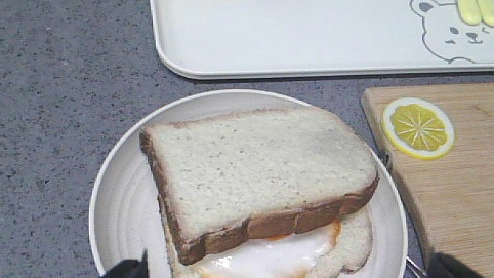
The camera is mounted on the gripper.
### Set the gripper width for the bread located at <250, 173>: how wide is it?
13.8 cm

